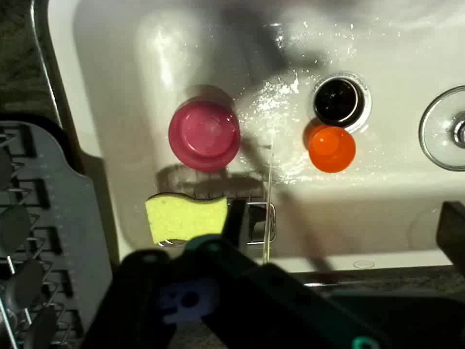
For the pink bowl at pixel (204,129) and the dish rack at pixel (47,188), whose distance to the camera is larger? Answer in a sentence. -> The pink bowl is further away.
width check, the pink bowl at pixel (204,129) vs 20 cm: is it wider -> No.
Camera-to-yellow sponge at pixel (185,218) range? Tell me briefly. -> Roughly 51.2 cm.
